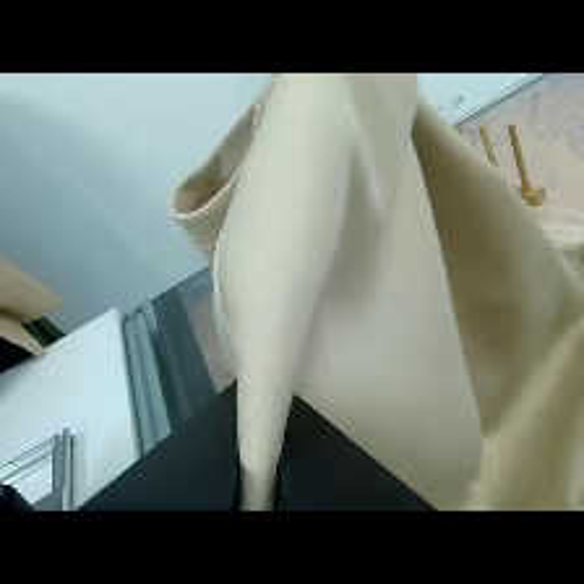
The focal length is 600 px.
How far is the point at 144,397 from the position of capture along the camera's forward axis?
0.791 meters

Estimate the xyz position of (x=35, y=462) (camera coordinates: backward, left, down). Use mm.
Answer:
(-781, 284, 182)

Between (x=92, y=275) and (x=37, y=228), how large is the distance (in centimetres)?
12.2

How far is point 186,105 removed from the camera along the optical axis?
96.3 centimetres

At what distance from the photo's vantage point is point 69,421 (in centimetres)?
83.5

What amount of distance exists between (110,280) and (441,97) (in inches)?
27.40

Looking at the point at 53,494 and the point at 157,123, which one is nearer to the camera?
the point at 53,494

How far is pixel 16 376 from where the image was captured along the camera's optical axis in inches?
42.09

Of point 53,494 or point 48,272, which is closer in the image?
point 53,494

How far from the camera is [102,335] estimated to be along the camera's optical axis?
41.05 inches

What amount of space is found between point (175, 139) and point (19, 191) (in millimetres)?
274

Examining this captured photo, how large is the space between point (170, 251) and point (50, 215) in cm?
21.1

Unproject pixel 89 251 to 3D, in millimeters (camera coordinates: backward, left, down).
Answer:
(-1056, 288, -128)

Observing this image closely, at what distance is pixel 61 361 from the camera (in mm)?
1034

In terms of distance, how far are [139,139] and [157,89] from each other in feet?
0.273

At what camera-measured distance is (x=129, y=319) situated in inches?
41.16

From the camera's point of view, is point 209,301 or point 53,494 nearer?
point 53,494

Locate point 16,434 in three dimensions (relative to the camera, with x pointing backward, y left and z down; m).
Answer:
(-0.878, 0.346, 0.162)

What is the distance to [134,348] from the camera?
93.9 centimetres

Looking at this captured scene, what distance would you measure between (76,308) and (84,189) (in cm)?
22.7

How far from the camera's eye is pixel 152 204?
1.031 metres
